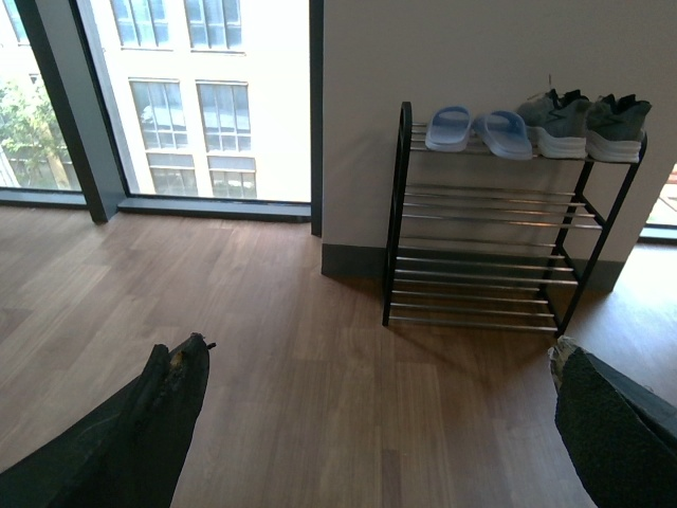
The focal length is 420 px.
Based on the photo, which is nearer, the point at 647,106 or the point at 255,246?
the point at 647,106

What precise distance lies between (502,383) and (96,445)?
39.22 inches

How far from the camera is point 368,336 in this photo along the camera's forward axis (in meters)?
1.074

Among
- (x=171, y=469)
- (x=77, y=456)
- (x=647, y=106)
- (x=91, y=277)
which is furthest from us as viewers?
(x=91, y=277)

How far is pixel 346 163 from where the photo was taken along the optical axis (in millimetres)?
1068

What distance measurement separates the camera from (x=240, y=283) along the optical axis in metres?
1.276

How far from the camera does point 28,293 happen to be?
1255 mm

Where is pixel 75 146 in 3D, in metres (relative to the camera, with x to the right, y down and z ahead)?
(-0.921, -0.396, 1.470)

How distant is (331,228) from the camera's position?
1.187 m

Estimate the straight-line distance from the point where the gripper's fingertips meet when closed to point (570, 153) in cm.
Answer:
86.8

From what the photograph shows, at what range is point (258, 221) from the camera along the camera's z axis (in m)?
1.598

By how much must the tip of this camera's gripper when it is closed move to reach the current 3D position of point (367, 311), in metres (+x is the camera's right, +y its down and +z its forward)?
(0.072, 0.121, 1.051)

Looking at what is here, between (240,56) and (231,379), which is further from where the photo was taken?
(240,56)

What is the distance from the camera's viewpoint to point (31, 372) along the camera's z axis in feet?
3.315

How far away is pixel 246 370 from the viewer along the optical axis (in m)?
0.990

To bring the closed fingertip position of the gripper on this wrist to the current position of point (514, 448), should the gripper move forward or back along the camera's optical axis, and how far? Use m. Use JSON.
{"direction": "forward", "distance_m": 0.717}

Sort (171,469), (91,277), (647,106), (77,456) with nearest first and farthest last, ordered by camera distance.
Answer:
1. (77,456)
2. (171,469)
3. (647,106)
4. (91,277)

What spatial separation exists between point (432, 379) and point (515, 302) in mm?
376

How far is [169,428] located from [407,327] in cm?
104.6

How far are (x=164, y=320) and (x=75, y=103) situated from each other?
844mm

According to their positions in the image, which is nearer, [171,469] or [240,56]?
[171,469]

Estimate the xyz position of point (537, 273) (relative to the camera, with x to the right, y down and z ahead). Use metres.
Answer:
(0.556, 0.039, 1.168)

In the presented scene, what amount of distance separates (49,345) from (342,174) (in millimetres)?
878

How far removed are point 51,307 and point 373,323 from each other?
92.6 cm

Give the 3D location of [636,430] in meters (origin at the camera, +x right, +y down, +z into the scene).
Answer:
(0.053, 0.030, 0.074)

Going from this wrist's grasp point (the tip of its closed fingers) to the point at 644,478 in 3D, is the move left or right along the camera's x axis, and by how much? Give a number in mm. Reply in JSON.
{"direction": "right", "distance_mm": 45}

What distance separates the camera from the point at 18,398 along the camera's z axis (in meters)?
0.949
